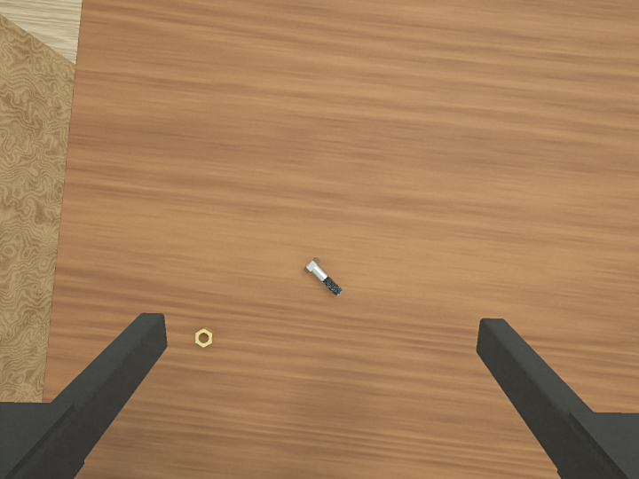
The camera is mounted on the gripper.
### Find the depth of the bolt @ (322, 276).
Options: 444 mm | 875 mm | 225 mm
225 mm

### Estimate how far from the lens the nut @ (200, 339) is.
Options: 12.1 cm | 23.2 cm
23.2 cm

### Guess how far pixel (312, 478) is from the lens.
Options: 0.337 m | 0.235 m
0.235 m

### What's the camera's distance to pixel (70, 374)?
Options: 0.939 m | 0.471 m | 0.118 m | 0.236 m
0.236 m

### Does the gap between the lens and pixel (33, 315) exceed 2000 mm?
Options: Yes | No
No

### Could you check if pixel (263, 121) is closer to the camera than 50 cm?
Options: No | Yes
Yes

